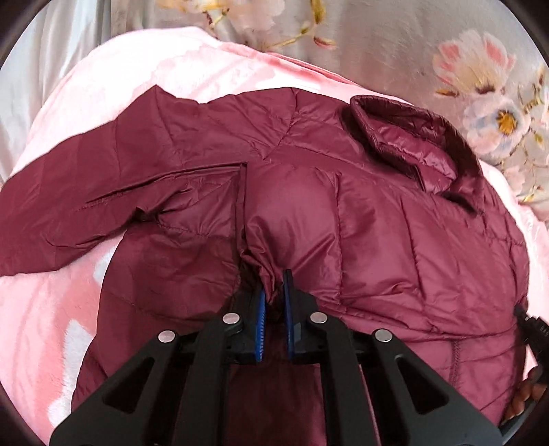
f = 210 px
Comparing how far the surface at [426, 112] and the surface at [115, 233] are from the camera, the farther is the surface at [426, 112].
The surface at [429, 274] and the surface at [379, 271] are 50 mm apart.
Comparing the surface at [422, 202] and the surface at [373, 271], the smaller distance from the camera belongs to the surface at [373, 271].
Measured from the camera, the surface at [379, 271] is 120 mm away.
